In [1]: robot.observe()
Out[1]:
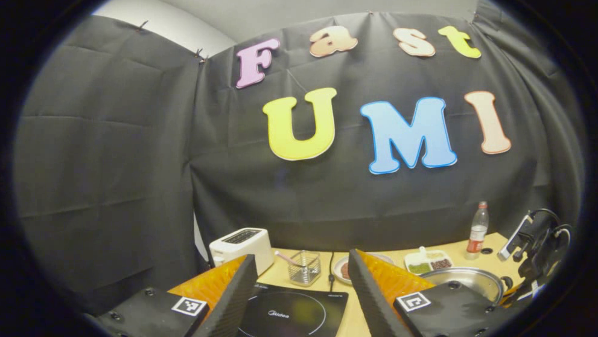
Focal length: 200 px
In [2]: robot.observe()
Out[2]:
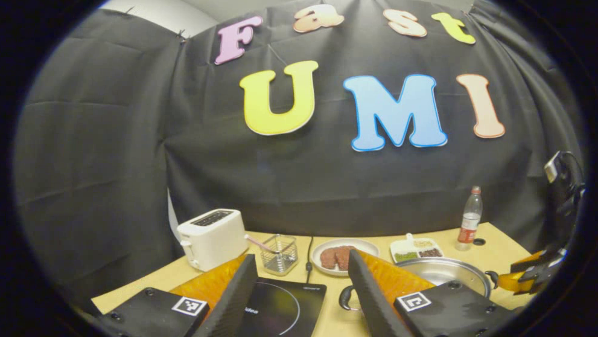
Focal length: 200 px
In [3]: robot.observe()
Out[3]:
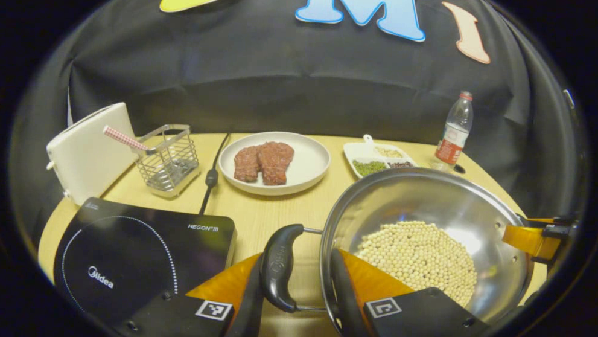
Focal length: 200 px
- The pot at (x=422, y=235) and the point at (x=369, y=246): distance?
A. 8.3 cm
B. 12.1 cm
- A. 8.3 cm
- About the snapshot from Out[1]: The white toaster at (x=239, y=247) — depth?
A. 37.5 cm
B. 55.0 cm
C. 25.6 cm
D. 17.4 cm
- B. 55.0 cm
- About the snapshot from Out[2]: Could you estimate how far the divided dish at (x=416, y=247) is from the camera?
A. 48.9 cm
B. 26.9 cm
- A. 48.9 cm
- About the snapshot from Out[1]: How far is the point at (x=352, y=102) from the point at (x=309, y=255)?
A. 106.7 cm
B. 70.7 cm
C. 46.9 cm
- B. 70.7 cm
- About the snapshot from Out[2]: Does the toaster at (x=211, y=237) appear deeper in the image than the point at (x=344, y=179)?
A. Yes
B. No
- B. No
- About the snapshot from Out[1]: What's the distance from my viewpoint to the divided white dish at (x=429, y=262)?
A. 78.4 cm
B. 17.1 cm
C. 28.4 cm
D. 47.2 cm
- D. 47.2 cm
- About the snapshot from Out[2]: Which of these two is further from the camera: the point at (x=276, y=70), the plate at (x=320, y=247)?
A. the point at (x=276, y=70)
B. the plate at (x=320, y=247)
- A. the point at (x=276, y=70)
